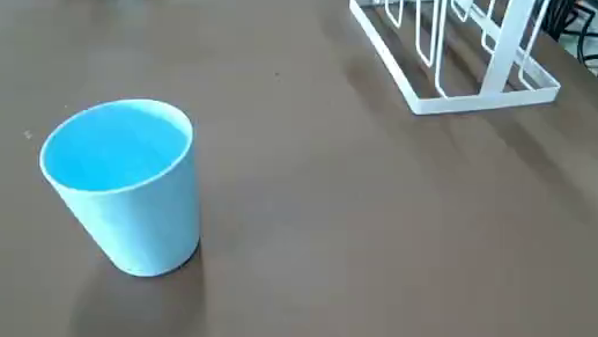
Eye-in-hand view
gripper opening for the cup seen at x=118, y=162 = 7 cm
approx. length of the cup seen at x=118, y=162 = 10 cm
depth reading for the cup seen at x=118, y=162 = 27 cm
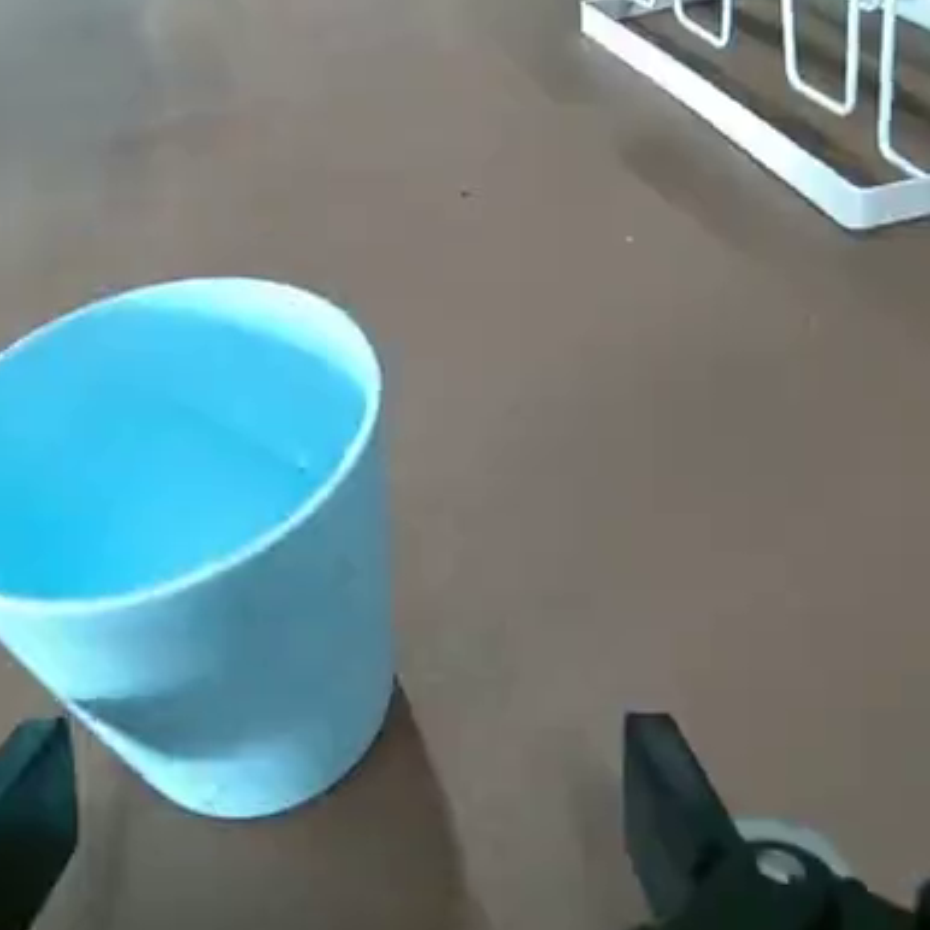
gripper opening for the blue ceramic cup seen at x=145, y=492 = 10 cm
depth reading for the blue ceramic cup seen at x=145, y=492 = 19 cm
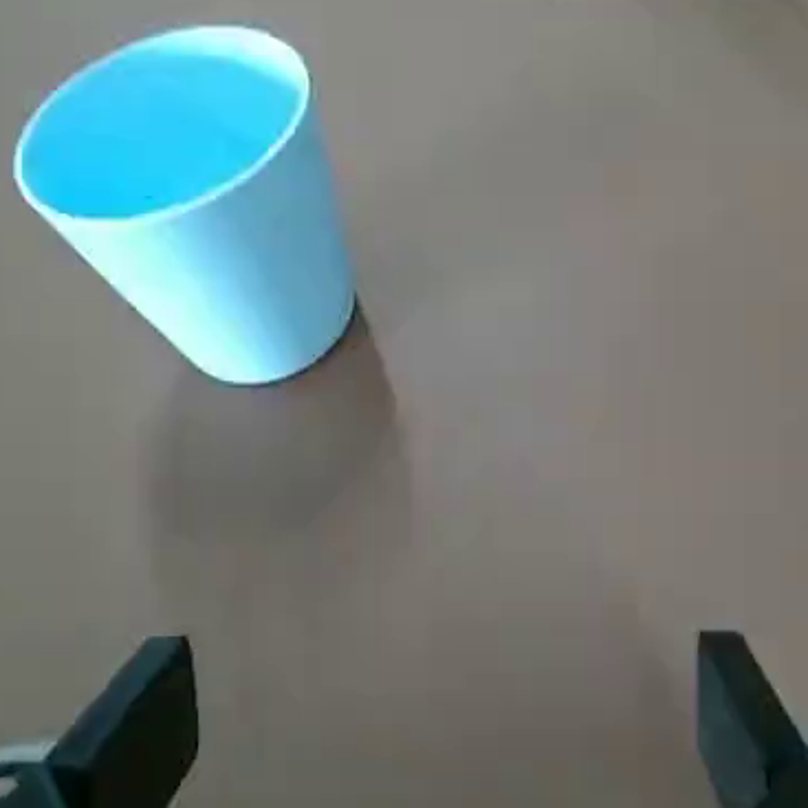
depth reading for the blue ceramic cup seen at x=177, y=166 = 26 cm
